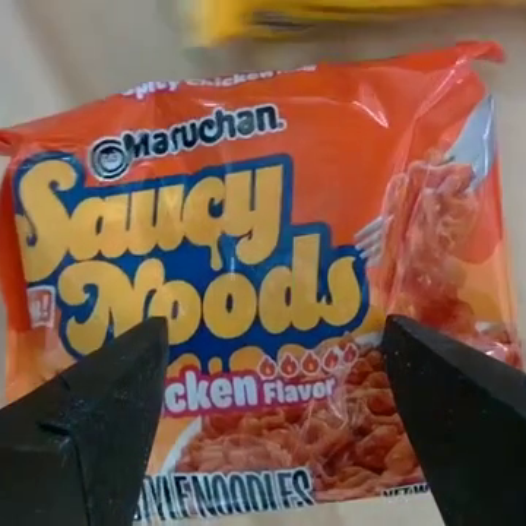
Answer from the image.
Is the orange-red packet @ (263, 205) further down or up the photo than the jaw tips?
up

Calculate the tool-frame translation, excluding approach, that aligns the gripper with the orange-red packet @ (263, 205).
left by 0.5 cm / up by 2.9 cm

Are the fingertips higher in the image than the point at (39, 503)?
yes

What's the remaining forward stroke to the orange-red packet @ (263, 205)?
1.2 cm

